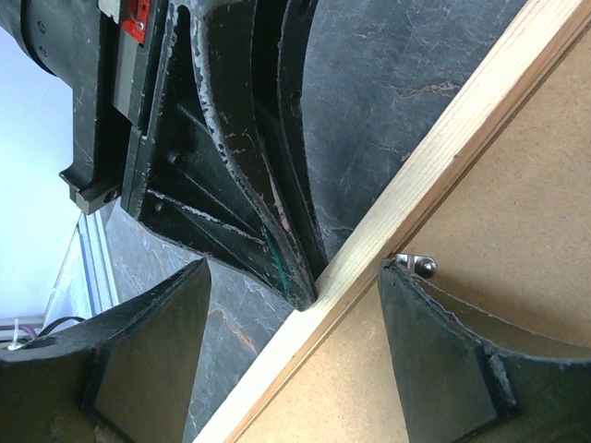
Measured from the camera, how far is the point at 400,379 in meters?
0.120

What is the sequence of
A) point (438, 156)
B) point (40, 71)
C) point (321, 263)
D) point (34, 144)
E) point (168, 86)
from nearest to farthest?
point (168, 86)
point (438, 156)
point (321, 263)
point (40, 71)
point (34, 144)

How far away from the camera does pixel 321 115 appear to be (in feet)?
0.676

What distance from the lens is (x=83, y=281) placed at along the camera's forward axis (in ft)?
1.588

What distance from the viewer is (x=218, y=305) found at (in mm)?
259

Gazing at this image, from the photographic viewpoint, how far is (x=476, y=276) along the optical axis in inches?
5.13

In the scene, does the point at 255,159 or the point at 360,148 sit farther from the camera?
the point at 360,148

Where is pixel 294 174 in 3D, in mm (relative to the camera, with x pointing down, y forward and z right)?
(-17, 150, -1)

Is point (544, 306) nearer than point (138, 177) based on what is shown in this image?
Yes

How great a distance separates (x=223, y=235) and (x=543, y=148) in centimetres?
11.7

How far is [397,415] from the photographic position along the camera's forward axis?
5.66 inches

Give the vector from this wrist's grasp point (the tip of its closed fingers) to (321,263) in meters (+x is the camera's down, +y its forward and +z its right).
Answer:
(0.000, 0.017, 0.012)

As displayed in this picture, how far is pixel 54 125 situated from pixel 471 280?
469 millimetres

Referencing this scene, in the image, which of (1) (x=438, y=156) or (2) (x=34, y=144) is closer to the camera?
(1) (x=438, y=156)

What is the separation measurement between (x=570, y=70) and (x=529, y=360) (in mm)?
104

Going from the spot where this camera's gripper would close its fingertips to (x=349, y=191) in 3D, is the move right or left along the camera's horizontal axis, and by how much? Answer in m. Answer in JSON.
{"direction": "right", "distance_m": 0.026}

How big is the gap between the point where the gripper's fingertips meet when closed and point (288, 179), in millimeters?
33

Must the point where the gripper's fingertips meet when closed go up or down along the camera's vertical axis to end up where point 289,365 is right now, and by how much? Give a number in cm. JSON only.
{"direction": "down", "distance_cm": 4.9}

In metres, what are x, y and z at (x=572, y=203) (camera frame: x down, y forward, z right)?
(-0.005, 0.114, 0.080)

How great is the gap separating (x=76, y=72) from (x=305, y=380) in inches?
5.86

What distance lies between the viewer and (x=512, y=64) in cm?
12.1

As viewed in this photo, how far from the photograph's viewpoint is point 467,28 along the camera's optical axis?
0.151 metres

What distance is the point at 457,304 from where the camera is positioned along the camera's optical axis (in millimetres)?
98

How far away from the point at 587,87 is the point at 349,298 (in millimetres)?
106

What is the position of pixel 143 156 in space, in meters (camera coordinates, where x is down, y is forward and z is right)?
(-0.022, 0.136, -0.052)

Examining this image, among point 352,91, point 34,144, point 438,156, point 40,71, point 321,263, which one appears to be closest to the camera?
point 438,156

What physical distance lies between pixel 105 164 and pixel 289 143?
6.7cm
